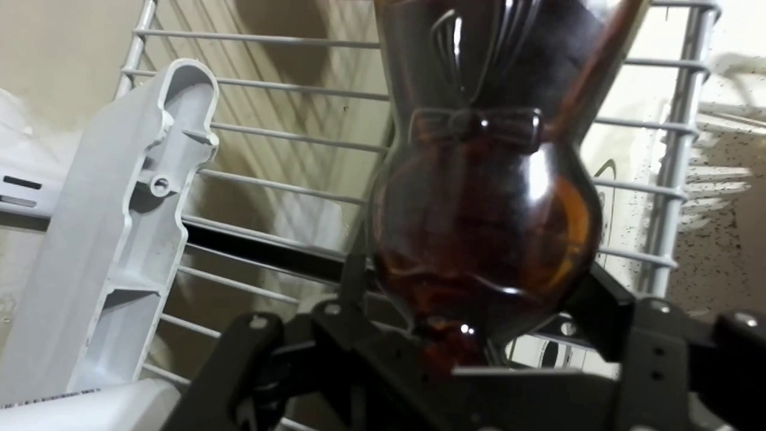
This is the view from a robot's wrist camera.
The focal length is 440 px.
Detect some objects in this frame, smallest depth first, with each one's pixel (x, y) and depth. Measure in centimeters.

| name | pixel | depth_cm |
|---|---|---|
| gray wire rack | [668, 193] | 16.2 |
| gray plastic bracket | [91, 305] | 19.7 |

